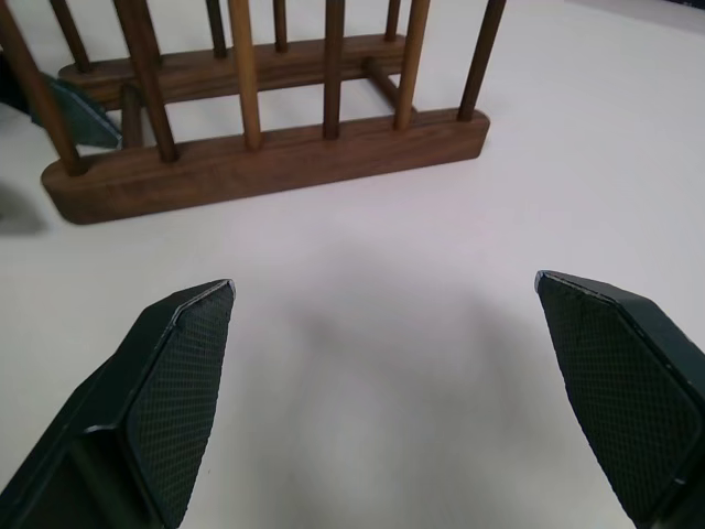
For this image, determine the depth of pixel (125, 215).
(A) 194 mm (B) 399 mm
Answer: A
What is the direct line distance between pixel (267, 456) and pixel (197, 87)?
(A) 226 mm (B) 373 mm (C) 137 mm
Answer: A
Now determine: pixel (611, 471) or pixel (197, 87), which is farther from the camera?
(A) pixel (197, 87) (B) pixel (611, 471)
Answer: A
How far into the scene is pixel (267, 456), counting from the camera?
(A) 81 mm (B) 128 mm
Answer: B
Could you figure out which of pixel (644, 388) and pixel (474, 447) is farther away?
(A) pixel (644, 388) (B) pixel (474, 447)
Answer: B
Find the distance between pixel (139, 55) and the camera.
(A) 85 mm (B) 45 mm (C) 159 mm
Answer: C
Calculate the distance from pixel (474, 447) to pixel (125, 215).
(A) 171 mm (B) 348 mm (C) 244 mm (D) 119 mm
Answer: A
